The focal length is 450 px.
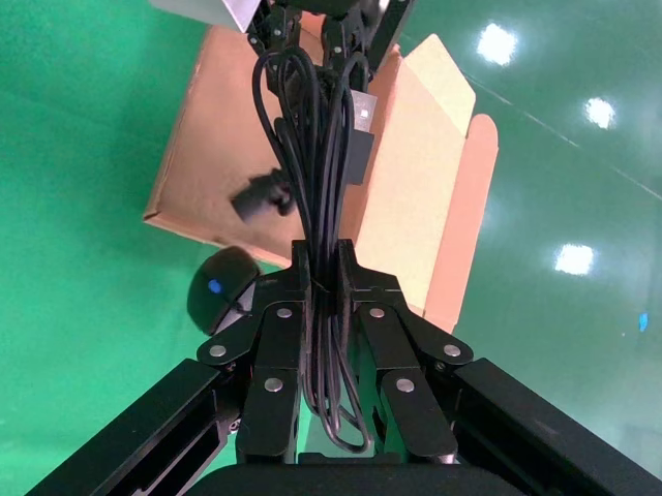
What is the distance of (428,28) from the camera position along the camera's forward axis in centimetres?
51.9

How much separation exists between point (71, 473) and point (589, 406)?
795mm

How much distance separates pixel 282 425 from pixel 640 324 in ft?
2.896

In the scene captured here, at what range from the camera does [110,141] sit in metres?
0.341

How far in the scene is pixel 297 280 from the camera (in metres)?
0.134

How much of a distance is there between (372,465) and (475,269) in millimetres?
528

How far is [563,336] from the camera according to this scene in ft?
2.188

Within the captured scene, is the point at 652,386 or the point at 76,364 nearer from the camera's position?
the point at 76,364

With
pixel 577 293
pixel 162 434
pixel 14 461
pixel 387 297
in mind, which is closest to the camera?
pixel 162 434

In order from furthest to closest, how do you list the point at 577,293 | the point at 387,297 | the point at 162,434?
the point at 577,293 → the point at 387,297 → the point at 162,434

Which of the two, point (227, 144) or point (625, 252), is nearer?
point (227, 144)

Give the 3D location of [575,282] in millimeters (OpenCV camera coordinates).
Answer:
(354, 51, 682)

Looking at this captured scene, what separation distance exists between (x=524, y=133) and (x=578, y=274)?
0.229 metres

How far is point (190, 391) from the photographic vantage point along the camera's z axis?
0.087 meters

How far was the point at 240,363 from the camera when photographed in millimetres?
100

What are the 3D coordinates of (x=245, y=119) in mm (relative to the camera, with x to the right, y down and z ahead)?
(-72, -108, 374)

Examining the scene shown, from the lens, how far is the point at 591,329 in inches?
27.76

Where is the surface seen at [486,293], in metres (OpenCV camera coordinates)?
(0.193, 0.058, 0.578)

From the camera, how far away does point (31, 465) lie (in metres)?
0.316

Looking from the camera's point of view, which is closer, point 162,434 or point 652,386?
point 162,434

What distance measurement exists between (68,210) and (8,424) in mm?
163

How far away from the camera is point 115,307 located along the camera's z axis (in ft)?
1.132

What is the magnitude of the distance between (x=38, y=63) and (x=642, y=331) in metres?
0.917
